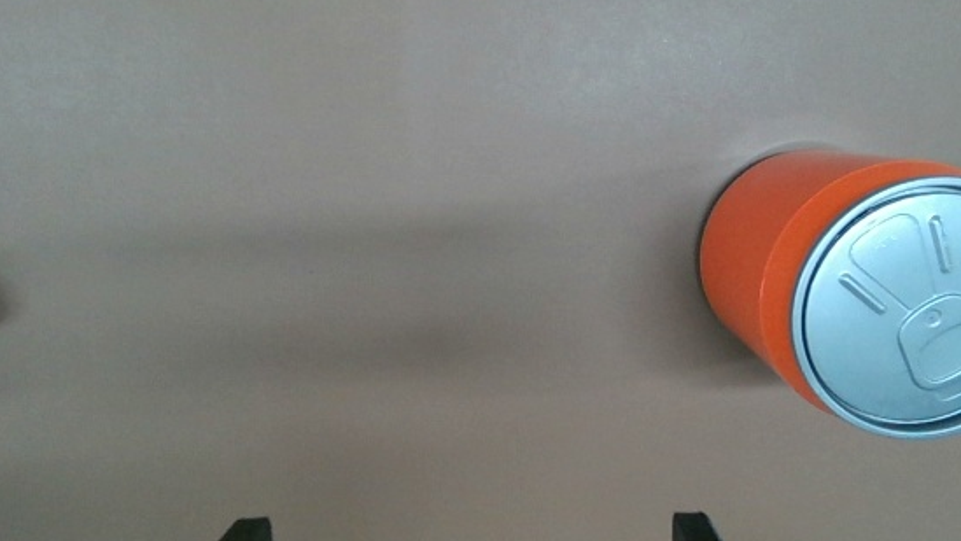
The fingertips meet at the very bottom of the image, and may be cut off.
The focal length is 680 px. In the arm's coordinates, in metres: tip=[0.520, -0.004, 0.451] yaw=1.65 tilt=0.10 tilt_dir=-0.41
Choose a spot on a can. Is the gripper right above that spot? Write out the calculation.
Can: pixel (897, 288)
Spot straight below the gripper: (526, 239)
Offset right in the picture ≈ 0.232 m
Offset up in the picture ≈ -0.002 m
Picture right, in the arm's axes = (cos(yaw), sin(yaw)) = (cos(1.65), sin(1.65)) = (-0.079, 0.997)
Picture up, in the arm's axes = (-sin(yaw), cos(yaw)) = (-0.997, -0.079)
Move = offset right · picture right + offset up · picture up = 0.232 · (-0.079, 0.997) + (-0.002) · (-0.997, -0.079) = (-0.016, 0.231) m
New position = tip + move = (0.520, -0.004) + (-0.016, 0.231) = (0.504, 0.227) m
Distance to move = √((-0.016)² + 0.231²) = 0.232 m
Lined up (within 0.02 m)? 0.232 ≥ 0.02, so no
